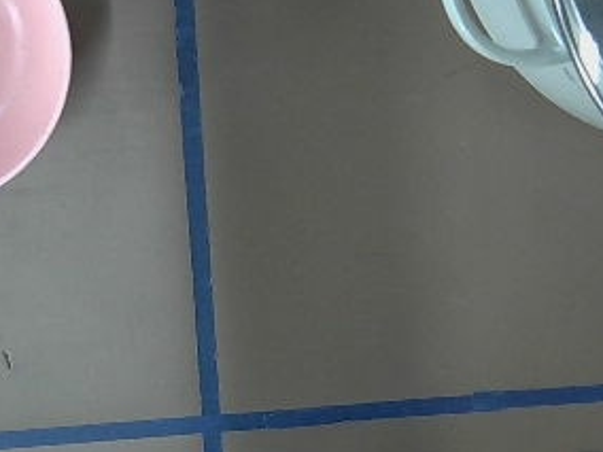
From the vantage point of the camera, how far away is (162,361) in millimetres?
512

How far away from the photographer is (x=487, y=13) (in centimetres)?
42.7

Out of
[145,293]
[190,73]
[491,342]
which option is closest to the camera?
[190,73]

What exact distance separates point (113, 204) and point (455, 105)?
0.578 feet

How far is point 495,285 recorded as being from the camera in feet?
1.715

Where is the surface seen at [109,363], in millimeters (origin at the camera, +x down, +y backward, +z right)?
(71, -509, -99)

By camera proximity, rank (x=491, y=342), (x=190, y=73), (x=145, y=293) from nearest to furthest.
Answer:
(x=190, y=73)
(x=145, y=293)
(x=491, y=342)

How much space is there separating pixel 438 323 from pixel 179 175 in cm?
15.5

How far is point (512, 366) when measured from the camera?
0.538 m

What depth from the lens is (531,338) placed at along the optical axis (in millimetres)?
534

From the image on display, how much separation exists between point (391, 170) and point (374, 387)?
0.117m

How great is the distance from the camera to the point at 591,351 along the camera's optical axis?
1.774 feet

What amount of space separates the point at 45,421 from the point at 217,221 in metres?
0.140

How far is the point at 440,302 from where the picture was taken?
52.2 centimetres

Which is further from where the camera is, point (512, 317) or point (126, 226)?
point (512, 317)

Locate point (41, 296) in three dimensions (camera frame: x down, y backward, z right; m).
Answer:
(0.036, -0.493, -0.132)

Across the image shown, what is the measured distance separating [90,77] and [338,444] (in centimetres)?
23.4

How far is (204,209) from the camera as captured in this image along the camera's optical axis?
0.491 meters

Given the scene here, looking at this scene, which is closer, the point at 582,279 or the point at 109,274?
the point at 109,274

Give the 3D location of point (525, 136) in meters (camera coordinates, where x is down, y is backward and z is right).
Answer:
(-0.045, -0.501, 0.111)

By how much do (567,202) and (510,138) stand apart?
4.6 centimetres

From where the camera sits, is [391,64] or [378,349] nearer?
[391,64]

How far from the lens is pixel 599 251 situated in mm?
525
